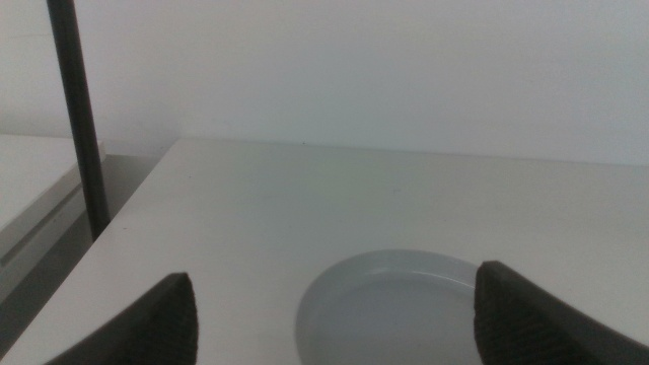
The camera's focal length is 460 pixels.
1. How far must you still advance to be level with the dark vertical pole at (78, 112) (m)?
0.289 m in the pointing direction.
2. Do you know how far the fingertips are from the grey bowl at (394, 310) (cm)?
The fingertips are 25.2 cm from the grey bowl at (394, 310).
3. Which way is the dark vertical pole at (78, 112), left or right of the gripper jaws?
I'm going with left.
